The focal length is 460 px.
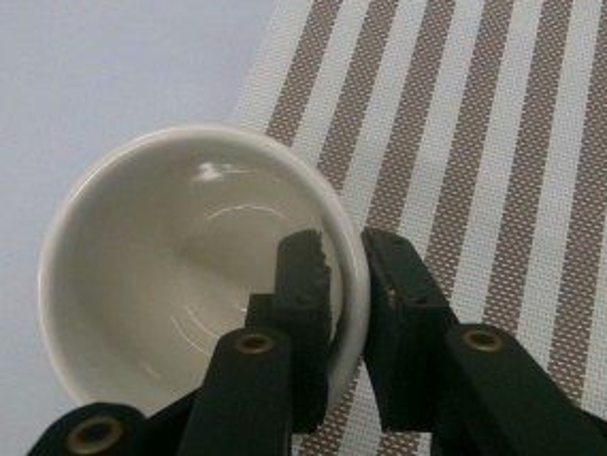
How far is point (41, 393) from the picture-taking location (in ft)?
0.49

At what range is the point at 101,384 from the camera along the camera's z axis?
95 millimetres

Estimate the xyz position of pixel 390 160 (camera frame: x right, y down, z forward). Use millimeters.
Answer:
(32, -25, 172)

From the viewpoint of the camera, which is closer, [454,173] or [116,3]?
[454,173]

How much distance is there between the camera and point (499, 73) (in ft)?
0.60

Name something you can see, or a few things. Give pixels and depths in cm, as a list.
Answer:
- small cup (169,267): 12.5 cm
- striped placemat (537,139): 17.2 cm

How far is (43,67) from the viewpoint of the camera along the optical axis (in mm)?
192

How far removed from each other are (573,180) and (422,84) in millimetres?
65

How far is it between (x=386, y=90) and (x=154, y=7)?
0.349 feet

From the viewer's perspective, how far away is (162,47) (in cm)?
19.2

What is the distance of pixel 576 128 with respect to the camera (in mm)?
173

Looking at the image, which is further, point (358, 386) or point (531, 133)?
point (531, 133)

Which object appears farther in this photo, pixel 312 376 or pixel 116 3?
pixel 116 3

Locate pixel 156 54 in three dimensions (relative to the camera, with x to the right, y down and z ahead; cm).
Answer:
(-6.1, -7.2, 19.1)

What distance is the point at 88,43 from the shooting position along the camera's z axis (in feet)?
0.64

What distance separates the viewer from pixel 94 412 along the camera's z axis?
5.9 cm

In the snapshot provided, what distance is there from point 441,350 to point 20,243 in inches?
6.24

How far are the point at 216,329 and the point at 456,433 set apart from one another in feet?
0.27
